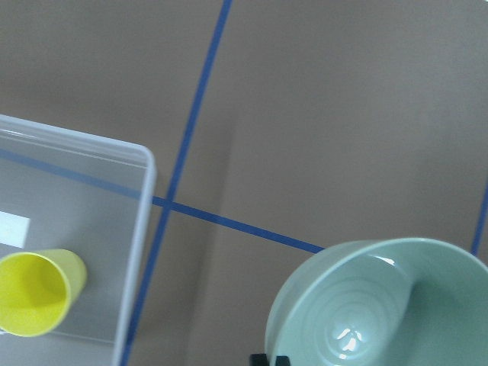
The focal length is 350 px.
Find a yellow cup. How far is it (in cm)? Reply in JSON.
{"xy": [41, 282], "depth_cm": 34.3}
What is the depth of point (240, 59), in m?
0.373
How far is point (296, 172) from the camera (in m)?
0.383
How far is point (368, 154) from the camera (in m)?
0.392
